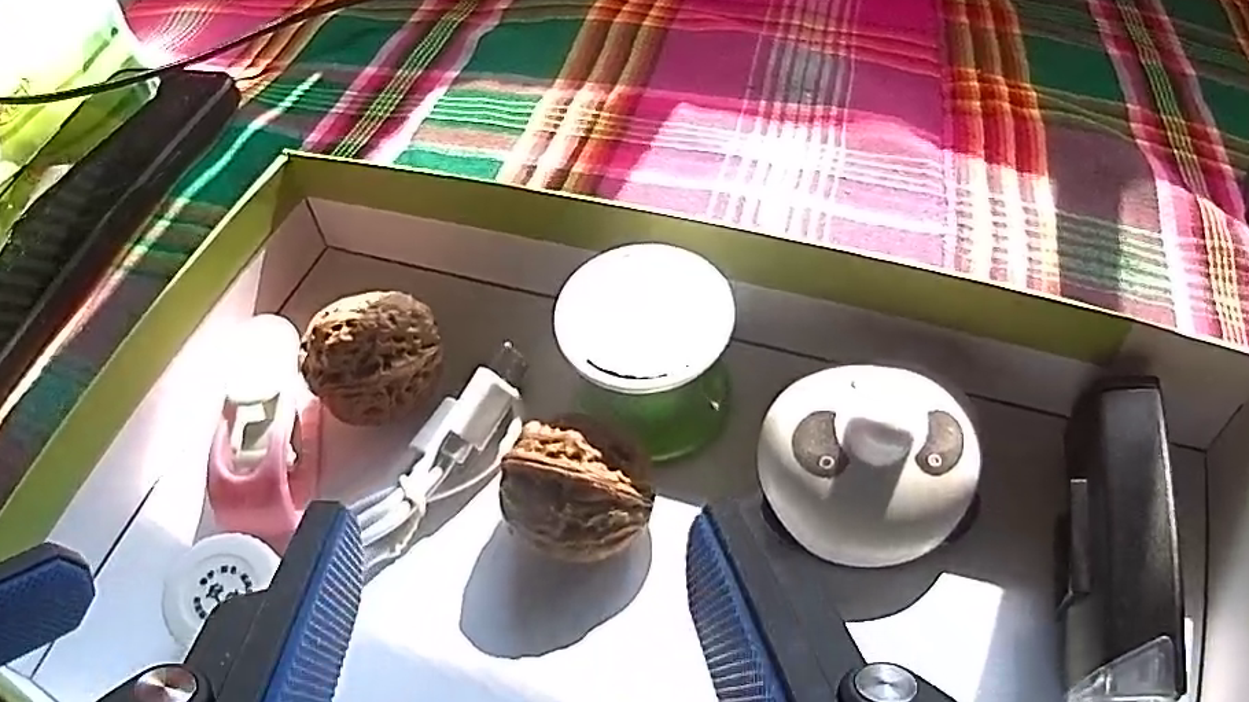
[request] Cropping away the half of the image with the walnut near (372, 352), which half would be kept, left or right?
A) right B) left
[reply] A)
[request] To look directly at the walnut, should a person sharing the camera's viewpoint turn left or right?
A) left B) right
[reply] A)
